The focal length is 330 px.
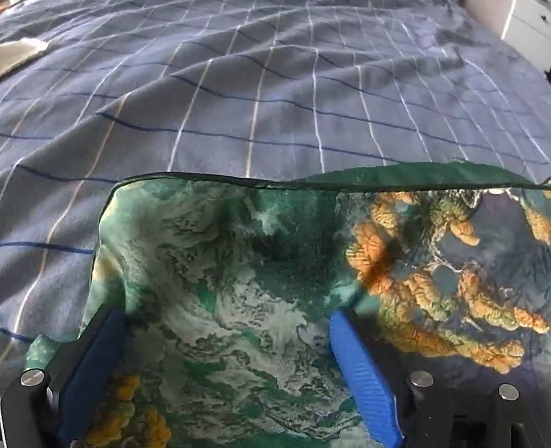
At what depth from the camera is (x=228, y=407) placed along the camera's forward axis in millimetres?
96

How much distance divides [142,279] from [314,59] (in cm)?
29.3

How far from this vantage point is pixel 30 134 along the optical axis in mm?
179

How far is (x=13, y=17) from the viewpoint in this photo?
39.2cm

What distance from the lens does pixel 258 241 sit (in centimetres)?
12.4

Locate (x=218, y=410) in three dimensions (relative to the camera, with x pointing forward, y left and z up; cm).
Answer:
(9.5, 1.7, -6.1)

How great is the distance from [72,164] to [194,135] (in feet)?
0.275

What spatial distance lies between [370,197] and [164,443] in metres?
0.118

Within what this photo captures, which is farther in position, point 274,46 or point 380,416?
point 274,46

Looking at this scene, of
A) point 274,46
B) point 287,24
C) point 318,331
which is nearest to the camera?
point 318,331

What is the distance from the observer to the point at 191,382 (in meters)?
0.098

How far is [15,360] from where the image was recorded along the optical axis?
4.10 inches

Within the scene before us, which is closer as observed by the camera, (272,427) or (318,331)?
(272,427)

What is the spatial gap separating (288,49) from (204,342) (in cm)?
30.5

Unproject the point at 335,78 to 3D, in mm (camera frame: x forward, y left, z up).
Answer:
(296, -62, 139)

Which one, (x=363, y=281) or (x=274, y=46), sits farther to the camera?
(x=274, y=46)

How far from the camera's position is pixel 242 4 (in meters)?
0.457

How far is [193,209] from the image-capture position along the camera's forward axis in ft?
0.387

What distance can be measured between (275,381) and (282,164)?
0.144 m

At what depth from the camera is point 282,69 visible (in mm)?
284

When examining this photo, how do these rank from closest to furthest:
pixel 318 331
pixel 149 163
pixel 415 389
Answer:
pixel 415 389
pixel 318 331
pixel 149 163

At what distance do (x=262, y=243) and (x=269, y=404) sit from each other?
5.8 cm

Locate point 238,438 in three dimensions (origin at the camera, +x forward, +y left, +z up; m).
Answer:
(0.090, 0.009, -0.069)
